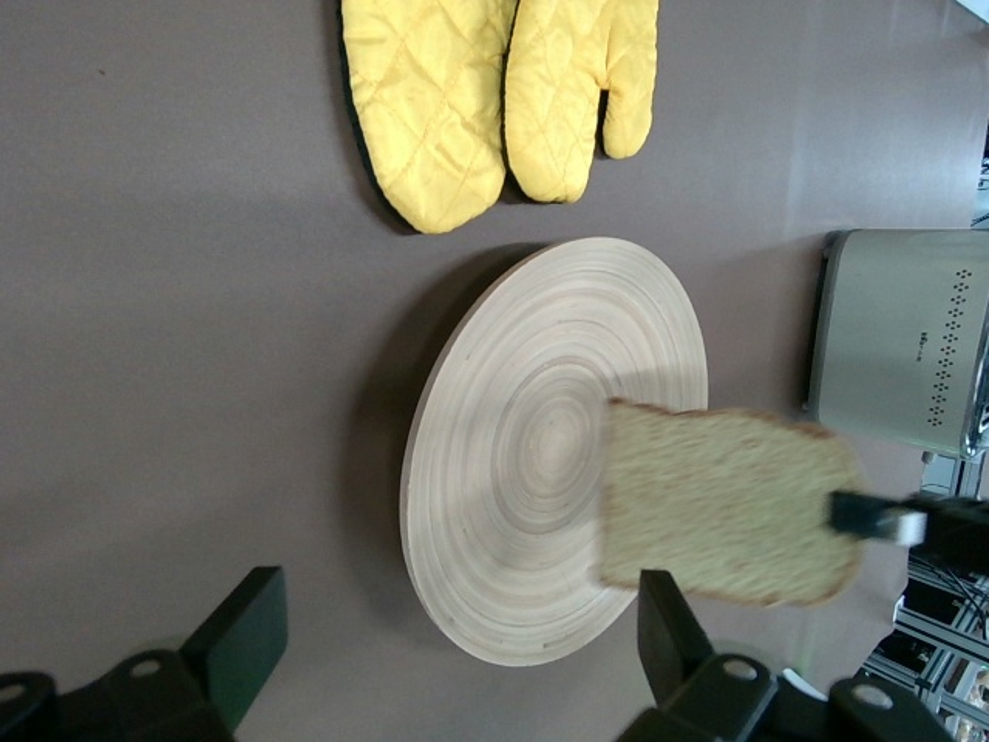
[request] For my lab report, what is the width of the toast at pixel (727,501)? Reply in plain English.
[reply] Somewhere near 13.5 centimetres.
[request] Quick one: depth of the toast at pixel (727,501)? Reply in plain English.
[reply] Around 36.7 centimetres.
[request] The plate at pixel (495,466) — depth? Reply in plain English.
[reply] The camera is 39.3 centimetres from the plate at pixel (495,466).
